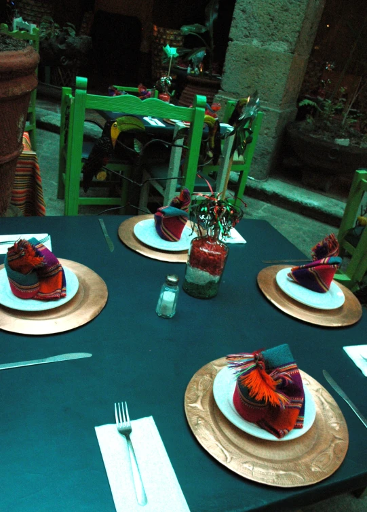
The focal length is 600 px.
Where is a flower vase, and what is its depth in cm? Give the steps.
Pixel: (205, 266)
Edge pixels: (198, 298), (215, 233)
Size in the image = sqrt((215 - 198)^2 + (298 - 233)^2) = 67 px
Real size ≈ 15.8 cm
Depth = focal length * real size / size in the image = 600 * 15.8 / 67 = 141.5 cm
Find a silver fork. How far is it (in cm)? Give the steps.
Pixel: (135, 468)
Edge pixels: (119, 402), (143, 505)
Size in the image = sqrt((143 - 119)^2 + (505 - 402)^2) = 106 px
Real size ≈ 18.3 cm
Depth = focal length * real size / size in the image = 600 * 18.3 / 106 = 103.6 cm
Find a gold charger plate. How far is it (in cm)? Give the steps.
Pixel: (263, 452)
Edge pixels: (186, 413), (343, 459)
Size in the image = sqrt((343 - 186)^2 + (459 - 413)^2) = 164 px
Real size ≈ 29.2 cm
Depth = focal length * real size / size in the image = 600 * 29.2 / 164 = 106.8 cm
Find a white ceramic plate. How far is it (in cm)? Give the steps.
Pixel: (251, 428)
Edge pixels: (213, 392), (309, 428)
Size in the image = sqrt((309 - 213)^2 + (428 - 392)^2) = 103 px
Real size ≈ 19.3 cm
Depth = focal length * real size / size in the image = 600 * 19.3 / 103 = 112.4 cm
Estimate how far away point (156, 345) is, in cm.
123.8
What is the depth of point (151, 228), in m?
1.69
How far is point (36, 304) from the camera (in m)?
1.25
